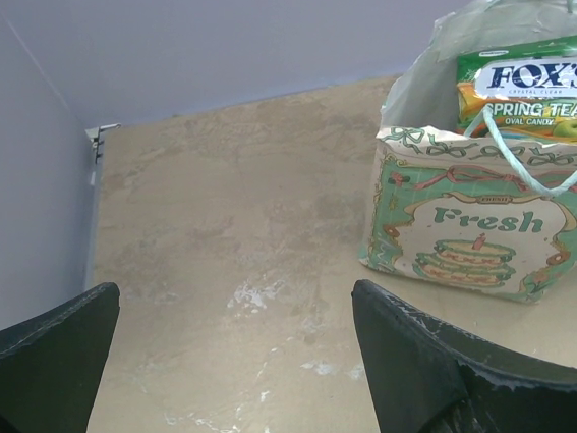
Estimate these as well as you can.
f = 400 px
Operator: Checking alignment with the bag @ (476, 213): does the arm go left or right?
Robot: right
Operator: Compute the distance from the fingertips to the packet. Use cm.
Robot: about 34.3 cm
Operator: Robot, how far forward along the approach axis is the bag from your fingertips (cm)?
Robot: about 14.4 cm
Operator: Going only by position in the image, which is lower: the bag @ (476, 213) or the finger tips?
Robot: the finger tips
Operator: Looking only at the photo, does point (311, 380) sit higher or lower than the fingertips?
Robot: lower
